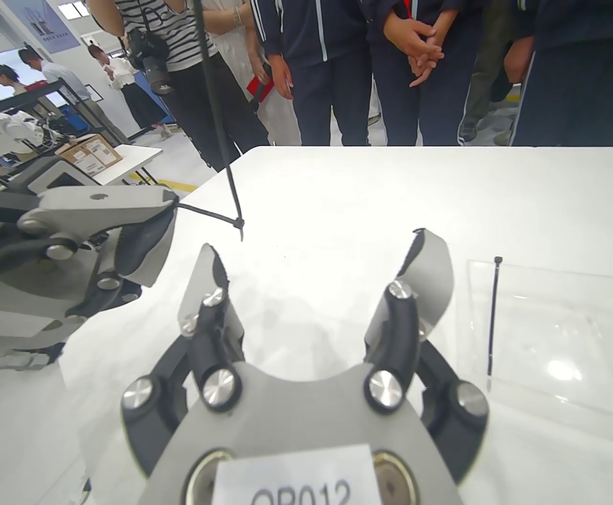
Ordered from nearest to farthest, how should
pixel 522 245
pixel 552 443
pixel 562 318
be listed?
1. pixel 552 443
2. pixel 562 318
3. pixel 522 245

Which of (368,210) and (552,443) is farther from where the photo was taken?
(368,210)

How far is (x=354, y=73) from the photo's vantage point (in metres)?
0.733

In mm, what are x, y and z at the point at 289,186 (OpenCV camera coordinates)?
(-64, -98, 416)

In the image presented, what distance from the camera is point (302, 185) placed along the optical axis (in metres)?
0.406

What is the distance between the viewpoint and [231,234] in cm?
36.4

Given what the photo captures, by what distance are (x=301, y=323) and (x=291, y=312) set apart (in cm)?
2.0

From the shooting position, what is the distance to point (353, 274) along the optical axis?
256mm

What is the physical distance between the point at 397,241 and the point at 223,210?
0.329 metres

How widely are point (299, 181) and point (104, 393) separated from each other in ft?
1.278

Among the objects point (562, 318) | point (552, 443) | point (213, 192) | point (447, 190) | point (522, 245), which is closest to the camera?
point (552, 443)

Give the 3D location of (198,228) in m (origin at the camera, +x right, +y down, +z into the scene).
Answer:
(-0.232, -0.015, 0.399)

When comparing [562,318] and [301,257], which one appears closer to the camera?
[562,318]

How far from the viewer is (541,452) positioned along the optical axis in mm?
133

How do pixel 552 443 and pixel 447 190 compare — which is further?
pixel 447 190

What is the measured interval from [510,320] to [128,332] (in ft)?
1.439

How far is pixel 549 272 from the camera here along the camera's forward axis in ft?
0.652

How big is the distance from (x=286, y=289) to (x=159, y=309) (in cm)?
18.9

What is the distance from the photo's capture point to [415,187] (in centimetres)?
32.3

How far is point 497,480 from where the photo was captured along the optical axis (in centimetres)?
13.2

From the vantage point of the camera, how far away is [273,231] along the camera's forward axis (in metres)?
0.341

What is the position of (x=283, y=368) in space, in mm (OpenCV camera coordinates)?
(-38, 130, 208)

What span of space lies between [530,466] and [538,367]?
0.063 m
